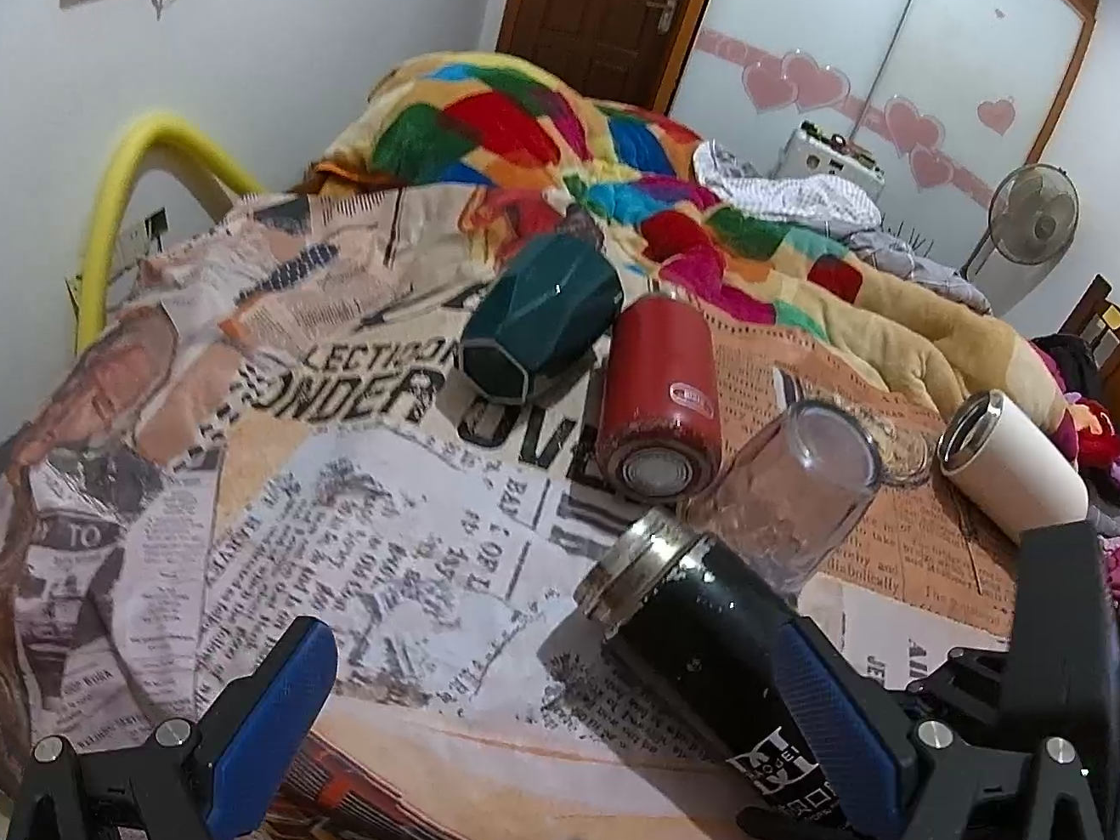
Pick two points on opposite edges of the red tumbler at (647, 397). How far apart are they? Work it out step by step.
Physical size ~ 5.4 cm
Edge pixels: (603, 397), (716, 397)
Size in the image = 716 - 603 = 113 px
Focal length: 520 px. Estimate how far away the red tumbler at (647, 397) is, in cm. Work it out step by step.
Depth = focal length * physical size / size in the image = 520 * 5.4 / 113 = 24.8 cm
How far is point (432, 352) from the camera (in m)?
0.301
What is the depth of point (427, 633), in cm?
20.3
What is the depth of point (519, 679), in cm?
19.8
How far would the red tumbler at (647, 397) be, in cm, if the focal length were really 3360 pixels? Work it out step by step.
Depth = focal length * physical size / size in the image = 3360 * 5.4 / 113 = 160.6 cm
